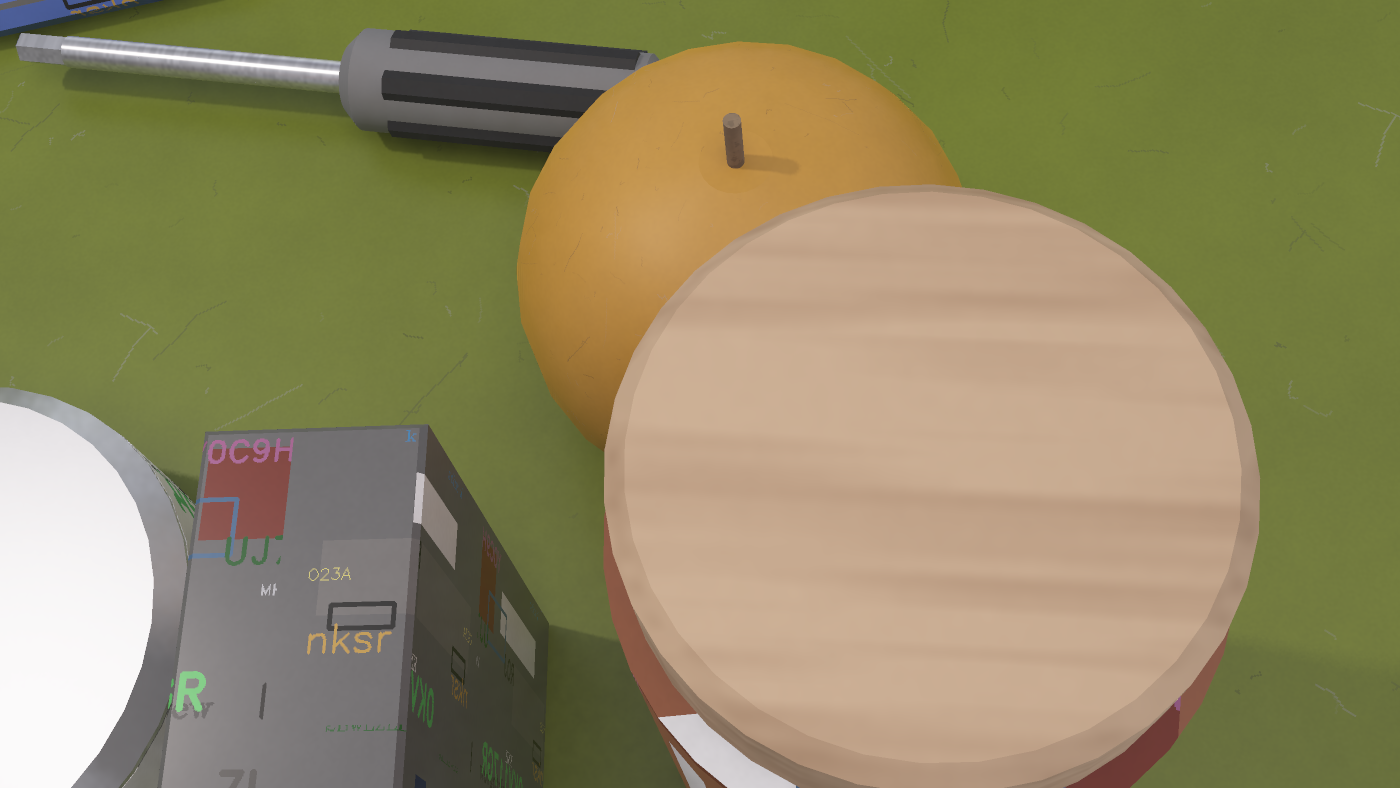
the screwdriver seen at (397, 79) depth estimate:
287 millimetres
depth at pixel (807, 116):
222 millimetres
the jar seen at (926, 502) depth estimate:
128 millimetres
nearest pick (pixel (639, 419), pixel (163, 461)):
pixel (639, 419)
foreground pick, pixel (1089, 371) vs pixel (146, 581):
pixel (1089, 371)
pixel (695, 150) range from camera:
219 millimetres
depth of pixel (766, 53):
233 millimetres
